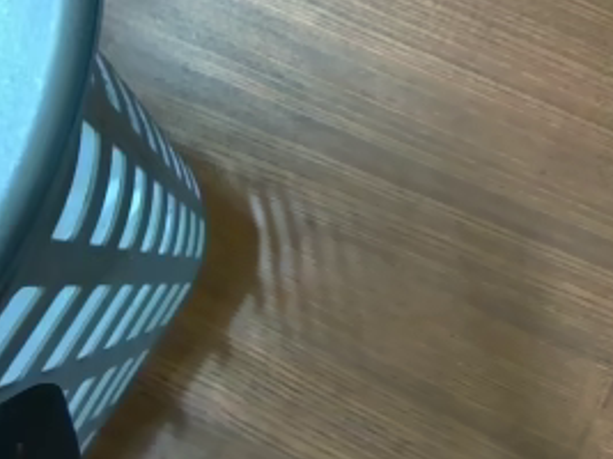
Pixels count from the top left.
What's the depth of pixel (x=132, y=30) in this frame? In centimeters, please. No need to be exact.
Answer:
39 centimeters
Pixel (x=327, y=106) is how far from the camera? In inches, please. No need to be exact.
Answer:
15 inches
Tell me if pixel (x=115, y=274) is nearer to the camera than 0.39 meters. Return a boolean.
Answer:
true
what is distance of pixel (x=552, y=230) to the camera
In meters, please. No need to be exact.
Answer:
0.35 meters
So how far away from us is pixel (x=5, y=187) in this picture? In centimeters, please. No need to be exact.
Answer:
9 centimeters
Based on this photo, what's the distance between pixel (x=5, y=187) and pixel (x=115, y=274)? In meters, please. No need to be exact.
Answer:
0.13 meters
